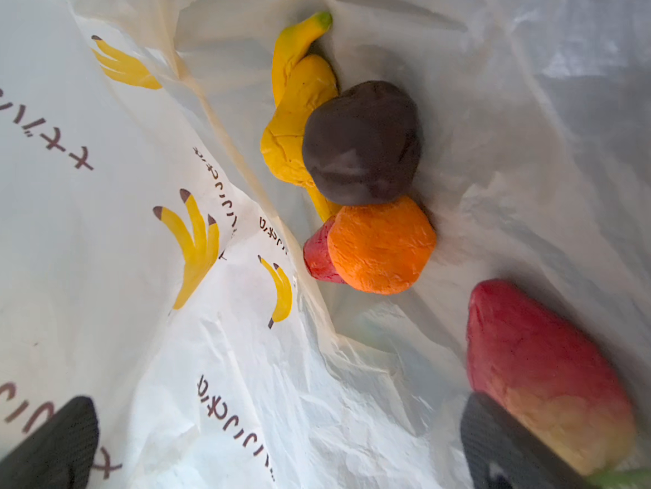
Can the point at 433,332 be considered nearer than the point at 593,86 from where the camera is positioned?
No

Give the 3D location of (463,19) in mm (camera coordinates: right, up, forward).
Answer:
(48, 75, 133)

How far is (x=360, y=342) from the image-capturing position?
0.309m

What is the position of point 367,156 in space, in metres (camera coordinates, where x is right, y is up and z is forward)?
(0.019, 0.039, 0.174)

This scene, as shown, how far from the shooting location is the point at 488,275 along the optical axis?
0.191 meters

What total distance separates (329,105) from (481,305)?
111 mm

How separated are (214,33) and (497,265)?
241 millimetres

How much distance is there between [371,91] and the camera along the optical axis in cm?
18.3

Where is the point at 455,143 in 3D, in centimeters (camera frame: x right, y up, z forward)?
(5.6, 4.3, 17.1)

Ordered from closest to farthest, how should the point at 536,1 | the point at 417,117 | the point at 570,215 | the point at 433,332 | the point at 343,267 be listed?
the point at 536,1
the point at 570,215
the point at 417,117
the point at 343,267
the point at 433,332

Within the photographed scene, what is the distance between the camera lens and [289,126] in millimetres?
230

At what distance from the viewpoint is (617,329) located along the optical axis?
5.55 inches

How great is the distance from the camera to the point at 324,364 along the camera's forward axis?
0.307 m

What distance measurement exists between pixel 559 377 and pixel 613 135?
0.273ft

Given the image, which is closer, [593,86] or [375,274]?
[593,86]

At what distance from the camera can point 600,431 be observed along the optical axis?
146 millimetres

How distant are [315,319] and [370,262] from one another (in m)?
0.124

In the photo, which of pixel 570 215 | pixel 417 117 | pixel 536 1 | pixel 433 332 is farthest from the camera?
pixel 433 332

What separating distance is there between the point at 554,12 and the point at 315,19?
146 mm

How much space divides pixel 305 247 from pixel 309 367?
0.281ft

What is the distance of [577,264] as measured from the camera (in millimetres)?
141

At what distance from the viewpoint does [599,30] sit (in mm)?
96

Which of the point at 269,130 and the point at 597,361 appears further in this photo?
the point at 269,130
